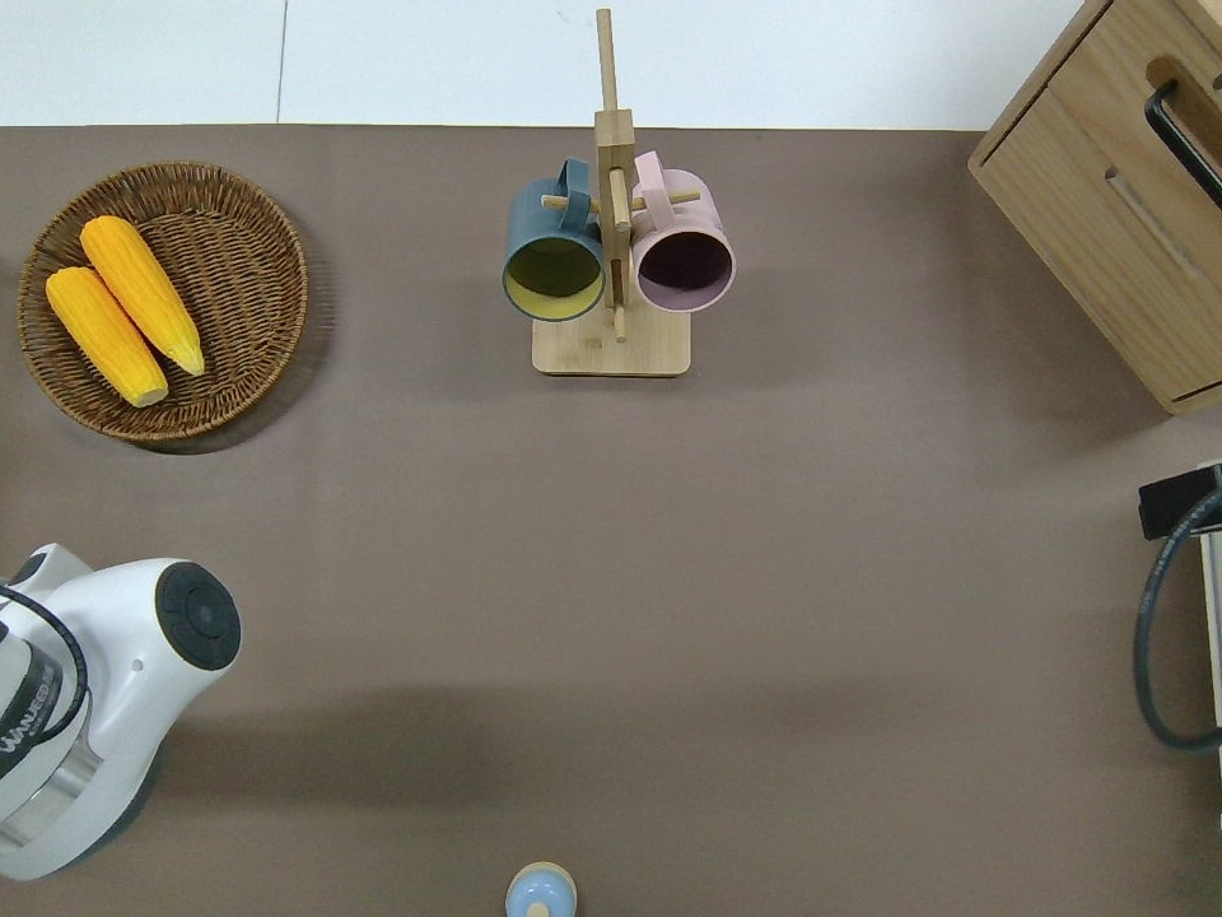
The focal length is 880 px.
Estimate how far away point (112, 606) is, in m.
0.496
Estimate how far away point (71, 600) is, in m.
0.510
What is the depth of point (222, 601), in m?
0.538
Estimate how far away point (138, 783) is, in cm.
48.7
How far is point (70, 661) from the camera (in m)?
0.499
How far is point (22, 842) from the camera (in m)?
0.443
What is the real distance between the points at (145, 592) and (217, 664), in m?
0.058
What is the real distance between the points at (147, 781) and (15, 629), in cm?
12.5
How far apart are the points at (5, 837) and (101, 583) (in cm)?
13.7
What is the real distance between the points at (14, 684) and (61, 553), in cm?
20.4
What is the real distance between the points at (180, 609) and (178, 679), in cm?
3.9
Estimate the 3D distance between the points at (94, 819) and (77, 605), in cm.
11.9
